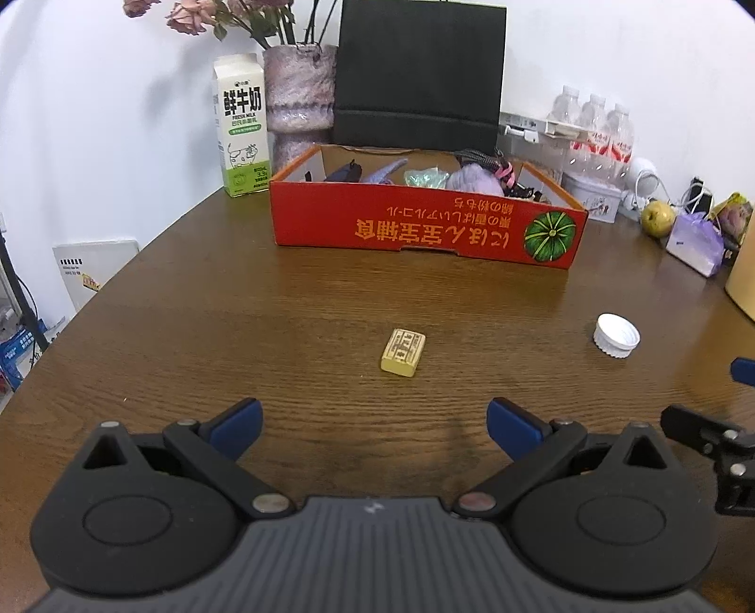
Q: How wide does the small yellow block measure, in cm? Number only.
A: 2.2
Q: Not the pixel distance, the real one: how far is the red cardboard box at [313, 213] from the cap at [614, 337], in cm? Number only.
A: 29.4
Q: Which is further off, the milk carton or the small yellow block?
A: milk carton
